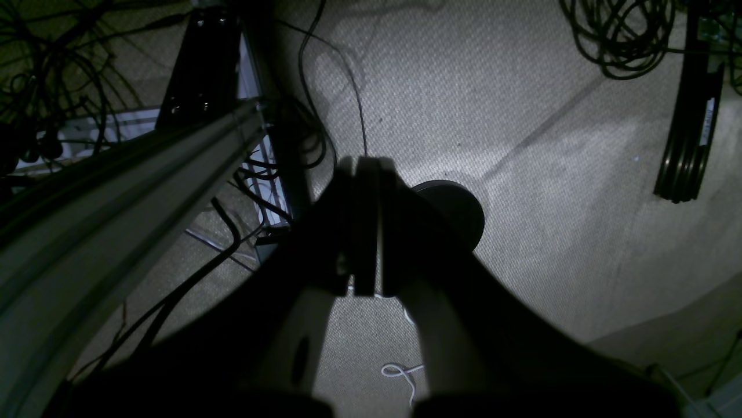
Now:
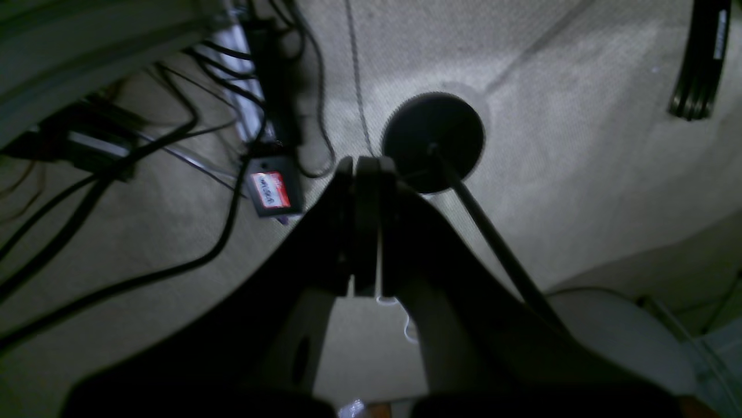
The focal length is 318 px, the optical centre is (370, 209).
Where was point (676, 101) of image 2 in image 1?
[659, 184]
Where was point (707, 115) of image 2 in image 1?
[694, 194]
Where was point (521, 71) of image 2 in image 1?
[514, 162]
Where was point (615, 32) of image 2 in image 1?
[596, 129]
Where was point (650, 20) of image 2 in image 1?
[626, 119]
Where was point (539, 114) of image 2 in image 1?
[533, 197]
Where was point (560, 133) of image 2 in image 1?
[555, 213]
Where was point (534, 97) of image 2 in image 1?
[527, 183]
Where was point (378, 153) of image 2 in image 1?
hidden
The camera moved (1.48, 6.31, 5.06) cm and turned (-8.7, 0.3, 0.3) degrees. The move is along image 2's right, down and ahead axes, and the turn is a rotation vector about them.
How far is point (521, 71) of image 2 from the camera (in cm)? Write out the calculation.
In image 1: (514, 162)
Lens distortion: small
With the camera's turn undone = (514, 162) rotated by (8.7, -0.3, -0.3) degrees = (517, 111)
Disparity in y = 111 - 71 = 40 px
Pixels from centre = 111 - 209 = -98 px
Depth = (focal length * move down - pixels from centre * move ahead) / disparity = (318 * 6.31 - (-98) * 5.06) / 40 = (2006.58 - (-495.88)) / 40 = 2502.46 / 40 = 62.6 cm
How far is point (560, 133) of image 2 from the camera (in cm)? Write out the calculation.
In image 1: (555, 213)
Lens distortion: small
With the camera's turn undone = (555, 213) rotated by (8.7, -0.3, -0.3) degrees = (554, 164)
Disparity in y = 164 - 133 = 31 px
Pixels from centre = 164 - 209 = -45 px
Depth = (focal length * move down - pixels from centre * move ahead) / disparity = (318 * 6.31 - (-45) * 5.06) / 31 = (2006.58 - (-227.7)) / 31 = 2234.28 / 31 = 72.1 cm
